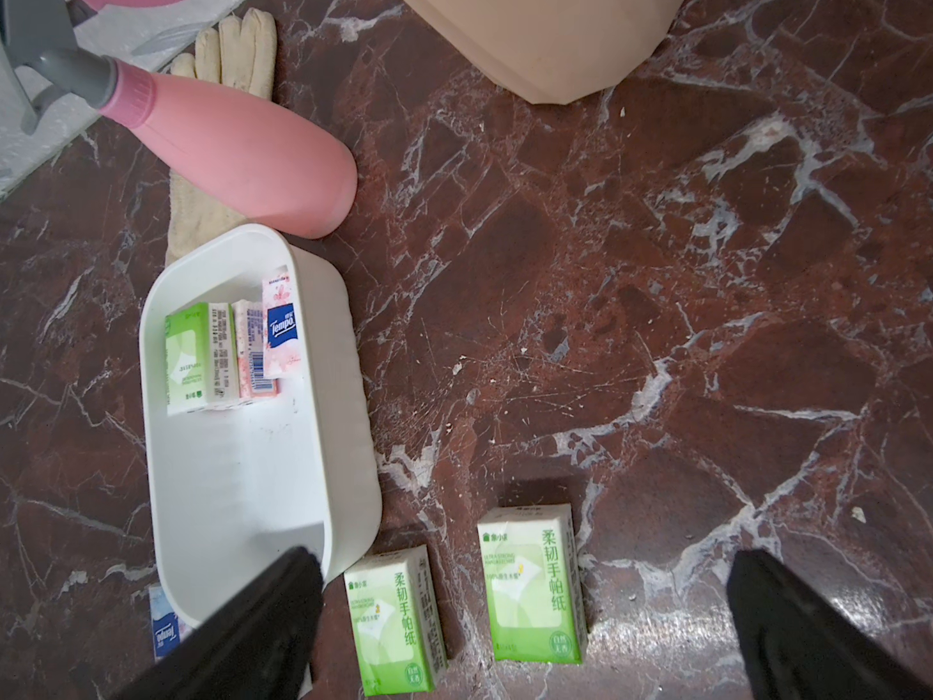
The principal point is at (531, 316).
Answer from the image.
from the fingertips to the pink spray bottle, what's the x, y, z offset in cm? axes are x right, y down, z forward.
(-18.0, -15.3, 18.8)
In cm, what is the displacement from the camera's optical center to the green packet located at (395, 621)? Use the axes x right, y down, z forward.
(-8.3, 18.2, 27.7)
